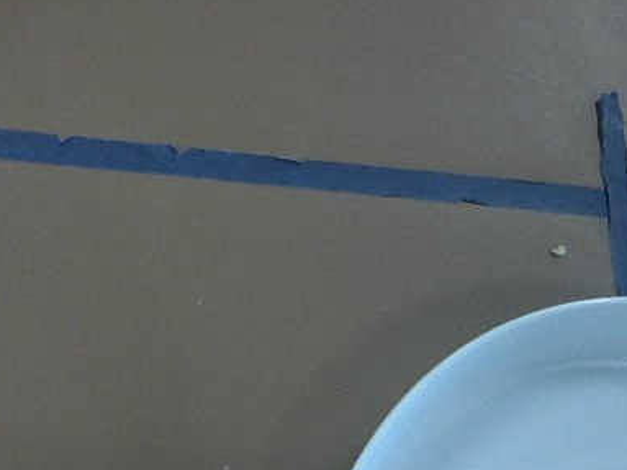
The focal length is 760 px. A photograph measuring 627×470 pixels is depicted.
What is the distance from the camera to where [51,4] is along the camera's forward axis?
0.767 feet

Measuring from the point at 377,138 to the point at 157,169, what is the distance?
67mm

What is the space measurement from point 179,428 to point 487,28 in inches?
6.44

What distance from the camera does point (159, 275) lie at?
206 mm

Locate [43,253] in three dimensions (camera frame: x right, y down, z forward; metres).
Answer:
(-0.073, 0.005, 0.203)

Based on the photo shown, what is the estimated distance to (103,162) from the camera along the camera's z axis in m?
0.216

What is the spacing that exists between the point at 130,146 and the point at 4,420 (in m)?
0.083

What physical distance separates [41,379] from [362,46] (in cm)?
14.1

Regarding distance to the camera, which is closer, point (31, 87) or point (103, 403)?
point (103, 403)

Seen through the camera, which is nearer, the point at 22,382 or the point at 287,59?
the point at 22,382

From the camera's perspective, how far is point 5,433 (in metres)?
0.184

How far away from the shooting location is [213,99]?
9.06 inches

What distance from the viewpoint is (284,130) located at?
230mm

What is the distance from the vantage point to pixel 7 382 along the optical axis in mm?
189

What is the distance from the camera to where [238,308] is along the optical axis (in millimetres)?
206

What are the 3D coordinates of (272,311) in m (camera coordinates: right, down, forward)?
(-0.011, 0.021, 0.207)

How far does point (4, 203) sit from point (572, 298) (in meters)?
0.163

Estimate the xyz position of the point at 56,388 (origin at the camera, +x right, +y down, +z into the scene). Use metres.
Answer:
(-0.066, 0.039, 0.190)

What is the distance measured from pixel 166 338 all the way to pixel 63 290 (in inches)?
1.20

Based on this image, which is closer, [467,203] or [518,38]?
[467,203]

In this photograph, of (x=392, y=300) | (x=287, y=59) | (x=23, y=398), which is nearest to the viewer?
(x=23, y=398)

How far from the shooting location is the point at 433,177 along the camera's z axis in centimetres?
23.2

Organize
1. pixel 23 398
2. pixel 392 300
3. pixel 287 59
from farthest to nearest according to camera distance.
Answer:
pixel 287 59 → pixel 392 300 → pixel 23 398
